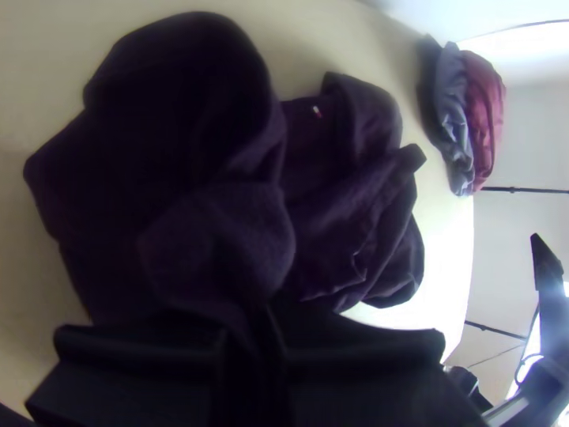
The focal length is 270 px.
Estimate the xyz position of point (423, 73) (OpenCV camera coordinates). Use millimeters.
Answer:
(256, -245, 396)

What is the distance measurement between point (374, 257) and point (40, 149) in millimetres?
292

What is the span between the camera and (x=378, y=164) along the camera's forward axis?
0.238 m

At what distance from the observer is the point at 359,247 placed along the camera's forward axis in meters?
0.225

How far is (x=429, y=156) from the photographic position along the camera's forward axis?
401mm

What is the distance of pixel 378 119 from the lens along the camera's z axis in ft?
0.807

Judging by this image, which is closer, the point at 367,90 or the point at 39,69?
the point at 39,69

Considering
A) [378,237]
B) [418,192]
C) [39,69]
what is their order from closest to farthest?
[39,69] < [378,237] < [418,192]

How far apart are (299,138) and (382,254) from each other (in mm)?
128

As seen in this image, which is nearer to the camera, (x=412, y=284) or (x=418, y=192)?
(x=412, y=284)

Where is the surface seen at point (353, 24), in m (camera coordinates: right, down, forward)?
(0.105, -0.259, 0.304)

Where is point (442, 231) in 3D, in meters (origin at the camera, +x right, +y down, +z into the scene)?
(0.290, 0.030, 0.439)

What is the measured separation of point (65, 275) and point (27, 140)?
110 mm

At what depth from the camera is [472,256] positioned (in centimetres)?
56.1

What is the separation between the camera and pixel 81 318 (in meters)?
0.157

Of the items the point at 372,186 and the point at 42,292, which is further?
the point at 372,186

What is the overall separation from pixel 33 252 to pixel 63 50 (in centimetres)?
16.6

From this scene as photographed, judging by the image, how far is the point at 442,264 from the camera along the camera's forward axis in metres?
0.450

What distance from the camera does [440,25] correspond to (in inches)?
20.19

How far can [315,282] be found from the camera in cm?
20.8

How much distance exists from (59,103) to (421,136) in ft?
1.513

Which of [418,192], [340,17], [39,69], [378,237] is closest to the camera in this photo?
[39,69]

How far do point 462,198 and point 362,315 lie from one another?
0.368 m
